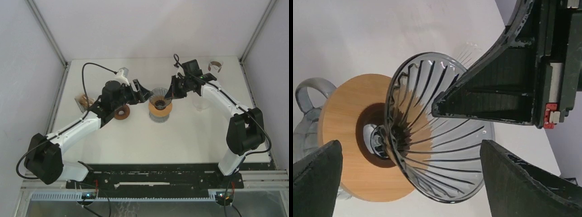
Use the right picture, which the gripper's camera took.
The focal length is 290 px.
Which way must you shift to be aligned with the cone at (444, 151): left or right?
Right
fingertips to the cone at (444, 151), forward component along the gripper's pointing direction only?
4.6 cm
